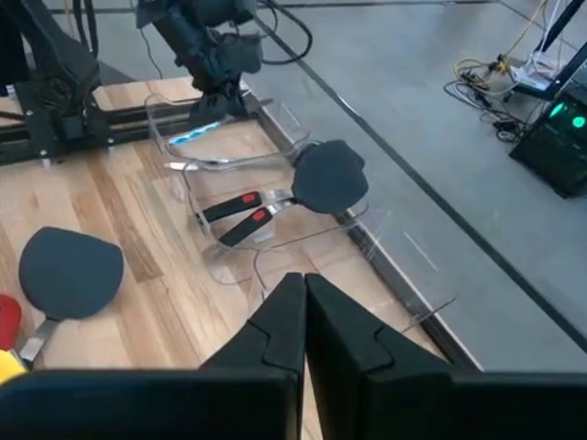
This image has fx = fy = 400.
What's the depth to the spot at <321, 175>, in cm? Roughly is fine. Just the number.
65

The spot at <303, 66> farther than the spot at <107, 42> by, in cm? Roughly is fine. Just the number.
50

please estimate depth for the spot at <413, 102>
I need it in cm. Roughly is fine. Just the number.
297

If I drew a straight line from the spot at <413, 102> to the spot at <192, 45>, how long would it be, in cm? Roughly is fine. Just the number.
273

Let me check the distance from the spot at <299, 136> to the spot at <107, 42>. I need it in cm. Roughly is fine. Just the number.
222

